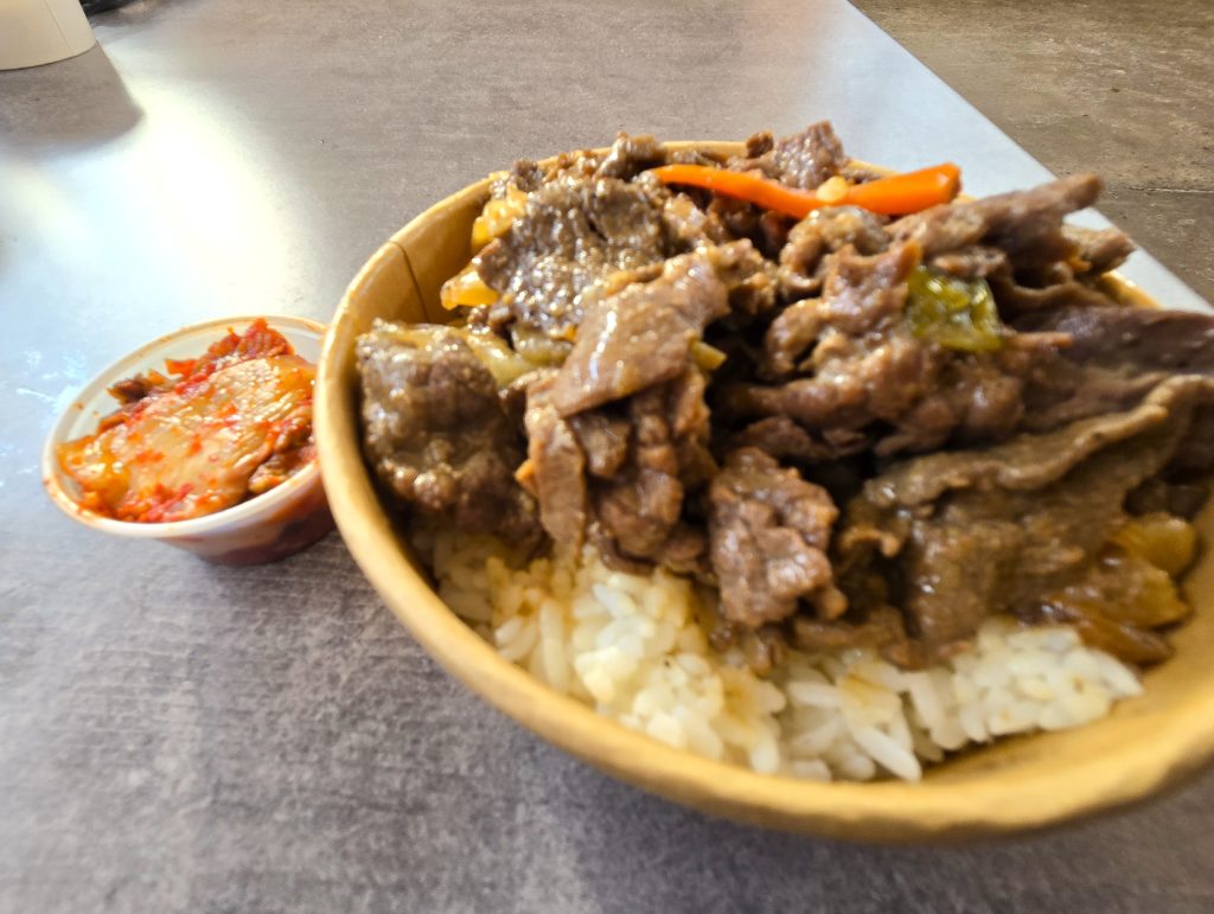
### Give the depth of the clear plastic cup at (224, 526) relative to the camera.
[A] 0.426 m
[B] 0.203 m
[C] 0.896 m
[B] 0.203 m

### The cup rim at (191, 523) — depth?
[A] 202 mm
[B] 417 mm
[A] 202 mm

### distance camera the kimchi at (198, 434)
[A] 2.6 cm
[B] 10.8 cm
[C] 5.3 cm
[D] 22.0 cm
[D] 22.0 cm

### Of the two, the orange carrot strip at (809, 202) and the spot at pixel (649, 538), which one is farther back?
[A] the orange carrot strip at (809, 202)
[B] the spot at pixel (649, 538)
[A] the orange carrot strip at (809, 202)

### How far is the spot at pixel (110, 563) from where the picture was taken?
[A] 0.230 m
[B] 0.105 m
[A] 0.230 m

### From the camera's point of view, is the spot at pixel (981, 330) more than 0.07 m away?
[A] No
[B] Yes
[B] Yes

